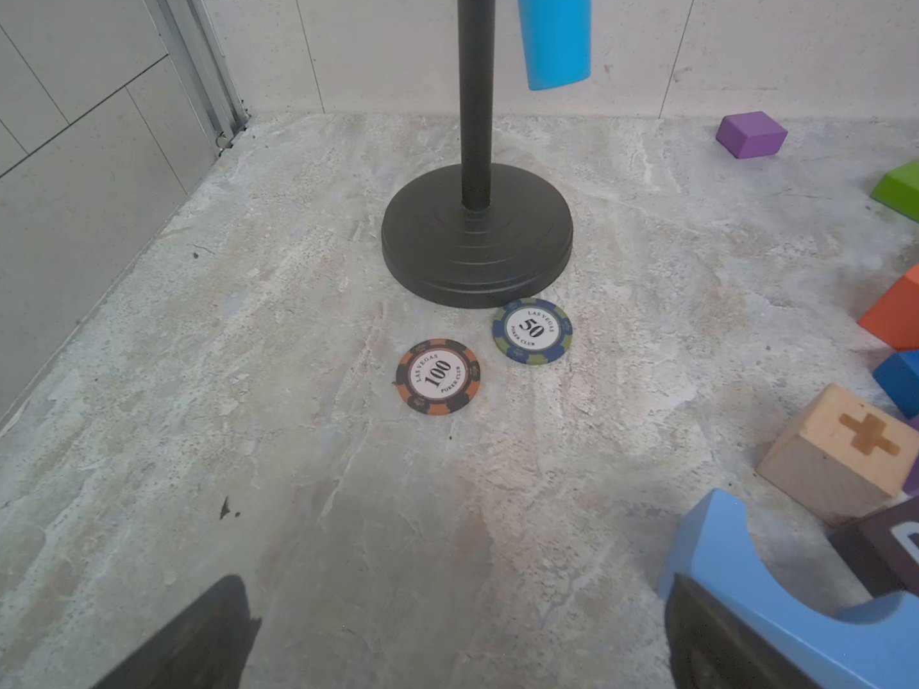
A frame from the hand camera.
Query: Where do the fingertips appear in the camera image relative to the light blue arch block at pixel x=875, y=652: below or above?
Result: above
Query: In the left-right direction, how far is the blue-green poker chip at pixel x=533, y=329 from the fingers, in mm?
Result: right by 38 mm
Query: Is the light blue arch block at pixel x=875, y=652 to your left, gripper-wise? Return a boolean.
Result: false
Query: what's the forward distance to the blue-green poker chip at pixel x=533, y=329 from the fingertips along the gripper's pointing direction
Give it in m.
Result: 0.130 m
